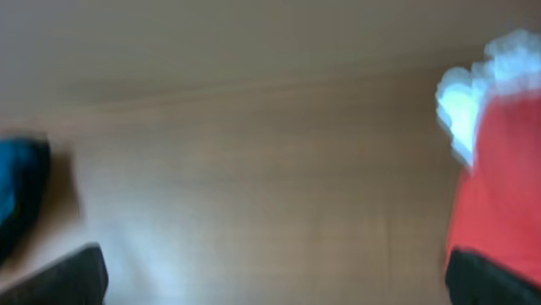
**Question:** How do pixel 369,248 and pixel 359,77 compare, which is closer to the camera? Reply in plain English.
**Answer:** Going with pixel 369,248.

**Question:** How far from the camera would you say pixel 396,132 is (cm)? Reply in plain English.
**Answer:** 59.8 cm or so.

**Question:** Pick the farther one: pixel 379,245 or pixel 223,179. Reply in plain English.
**Answer:** Pixel 223,179 lies farther out.

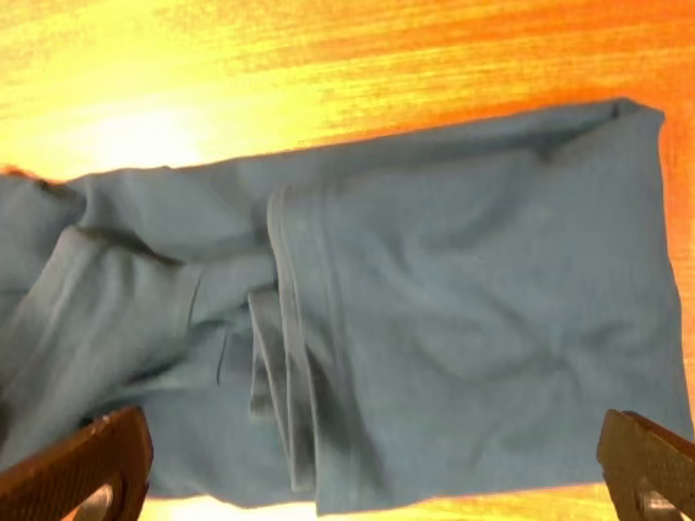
**Question:** How do pixel 60,476 and pixel 416,489 compare, which is closer to the camera? Reply in plain English.
**Answer:** Going with pixel 60,476.

**Question:** How far from the camera would you say pixel 70,252 is (cm)? Reply in plain English.
**Answer:** 30.7 cm or so.

**Question:** Pick the farther one: pixel 60,97 or pixel 600,420. Reply in plain English.
**Answer:** Pixel 60,97 lies farther out.

